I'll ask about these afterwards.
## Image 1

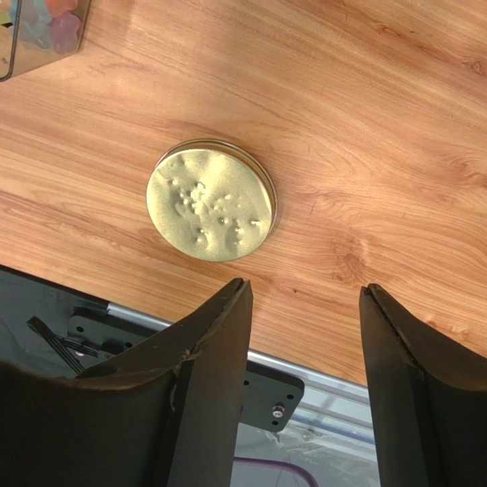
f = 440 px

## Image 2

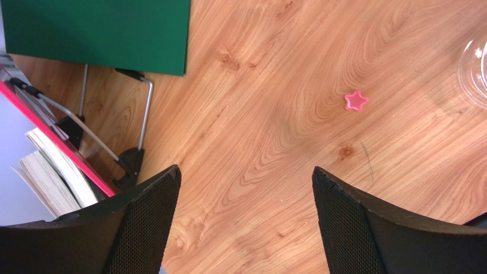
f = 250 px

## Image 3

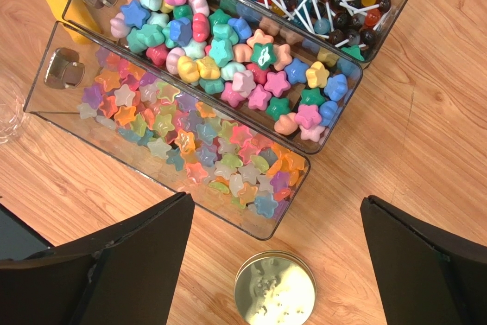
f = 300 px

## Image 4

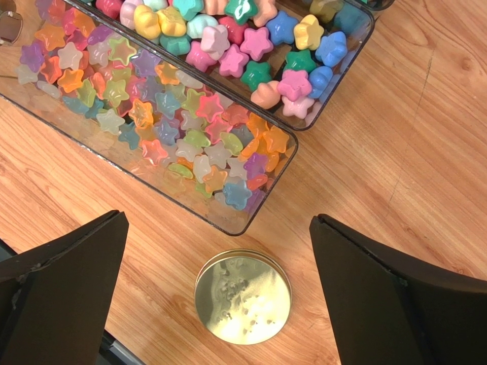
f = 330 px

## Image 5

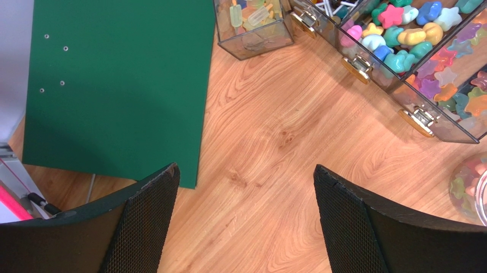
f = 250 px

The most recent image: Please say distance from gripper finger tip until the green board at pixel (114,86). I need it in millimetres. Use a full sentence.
The gap from the gripper tips to the green board at pixel (114,86) is around 315 mm.
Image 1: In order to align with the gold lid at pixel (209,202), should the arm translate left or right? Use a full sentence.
Aligning the TCP with the gold lid at pixel (209,202) requires a shift to the left.
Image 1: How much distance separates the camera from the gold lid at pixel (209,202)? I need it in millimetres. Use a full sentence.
Along the camera's viewing axis, the gold lid at pixel (209,202) is 279 mm out.
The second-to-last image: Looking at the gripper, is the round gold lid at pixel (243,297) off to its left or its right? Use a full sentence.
The lateral correction needed for the round gold lid at pixel (243,297) is to the right.
